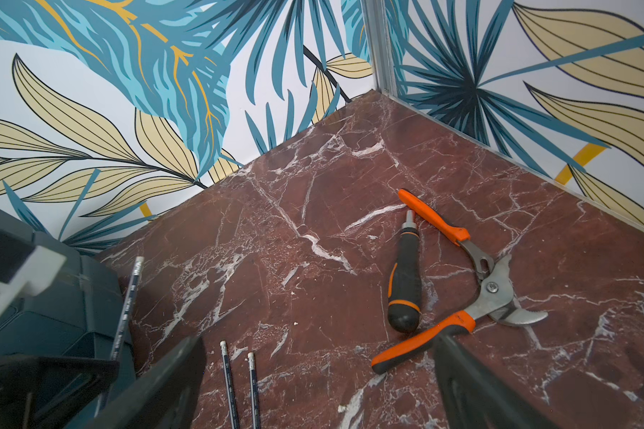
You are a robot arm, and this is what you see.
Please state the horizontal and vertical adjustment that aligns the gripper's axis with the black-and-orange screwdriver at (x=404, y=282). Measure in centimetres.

Right: 9.4 centimetres, then down: 9.6 centimetres

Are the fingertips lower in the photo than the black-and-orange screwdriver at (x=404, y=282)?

Yes

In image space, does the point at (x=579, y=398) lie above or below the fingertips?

Below

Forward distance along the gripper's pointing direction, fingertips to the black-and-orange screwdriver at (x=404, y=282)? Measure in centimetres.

14.2 centimetres

